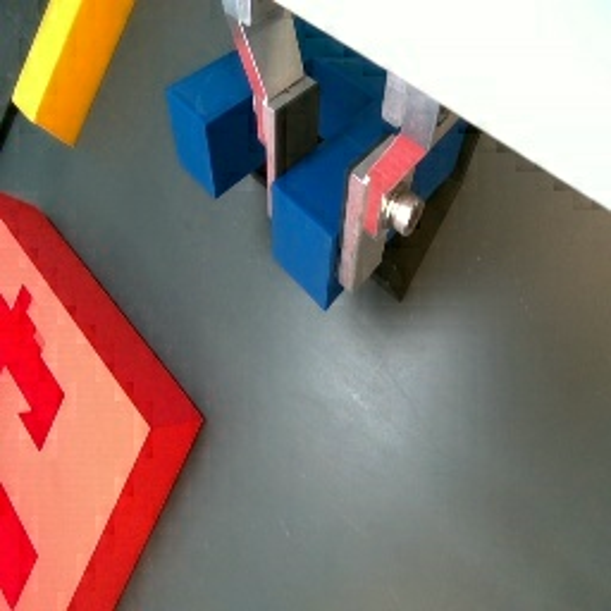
I want to know how far point (199, 297) is from the camera. Roughly is fine.
Answer:
26 cm.
Give me the depth of point (118, 516). Roughly is fine.
Answer:
22 cm.
Would you say point (278, 363) lies more than 10 cm from where the camera is? Reply YES or NO.
Answer:
YES.
Find the real distance, not the image one, between point (256, 142) and point (199, 297). Roughly is fine.
Answer:
11 cm.
Depth order question: does point (299, 433) come after point (476, 581) going away from the camera? Reply YES or NO.
Answer:
YES.
Say how far point (36, 414) is from point (278, 363). Roughly is fine.
Answer:
17 cm.
Work out how far point (36, 414) is from the camera's viewpoint. Roughly is fine.
Answer:
25 cm.
